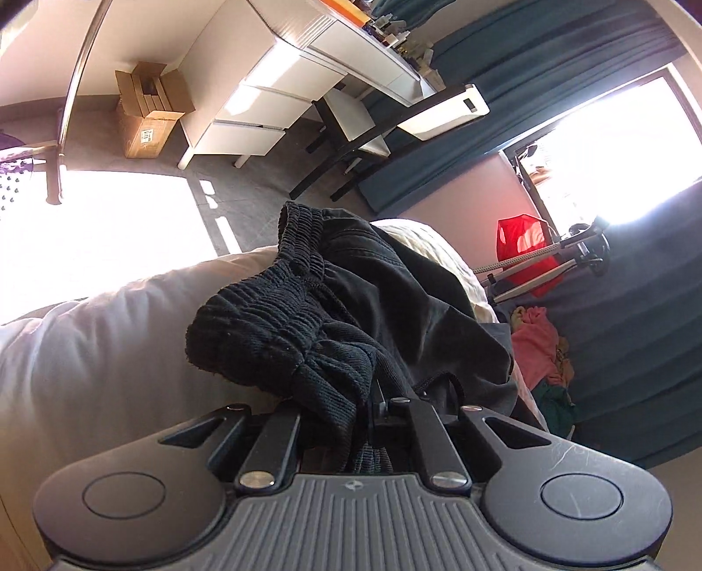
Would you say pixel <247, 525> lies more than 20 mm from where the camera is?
Yep

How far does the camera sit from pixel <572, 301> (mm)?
Maybe 1648 mm.

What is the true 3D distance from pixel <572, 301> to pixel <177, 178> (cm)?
Just about 211.7 cm.

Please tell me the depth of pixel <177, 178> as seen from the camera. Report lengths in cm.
109.6 cm, roughly.

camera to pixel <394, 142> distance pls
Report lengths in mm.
1765 mm.

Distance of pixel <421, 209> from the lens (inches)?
The camera is 80.9 in from pixel <421, 209>.

